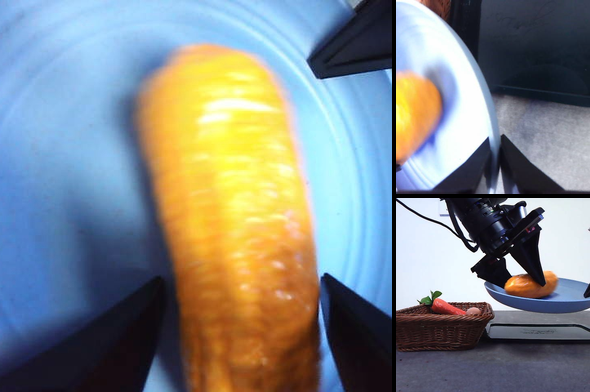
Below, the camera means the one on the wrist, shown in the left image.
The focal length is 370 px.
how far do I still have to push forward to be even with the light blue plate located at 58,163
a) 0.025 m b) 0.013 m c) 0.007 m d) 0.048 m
a
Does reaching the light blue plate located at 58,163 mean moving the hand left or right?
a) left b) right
a
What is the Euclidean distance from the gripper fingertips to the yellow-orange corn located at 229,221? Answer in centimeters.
2.7 cm
